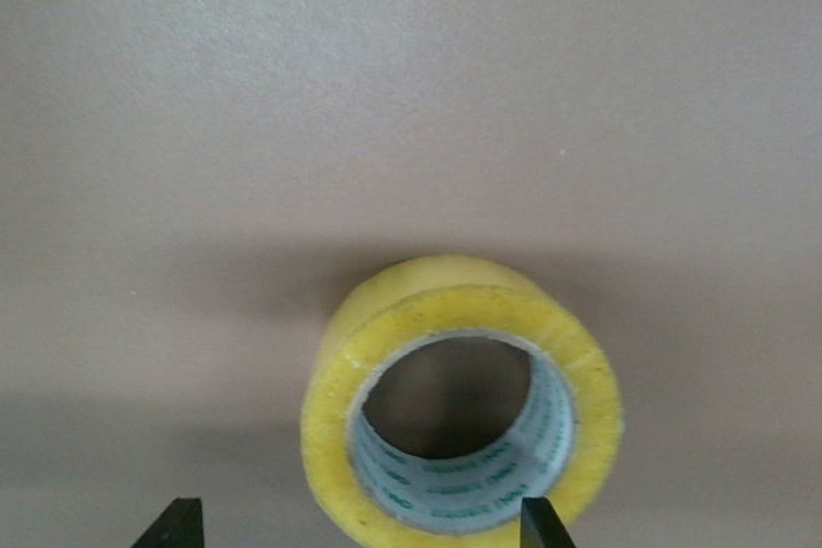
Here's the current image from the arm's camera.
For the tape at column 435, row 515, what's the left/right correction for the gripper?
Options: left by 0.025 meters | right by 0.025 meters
right by 0.025 meters
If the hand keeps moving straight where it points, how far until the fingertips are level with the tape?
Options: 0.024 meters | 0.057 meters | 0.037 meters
0.037 meters
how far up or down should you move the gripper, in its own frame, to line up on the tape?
down by 0.020 meters
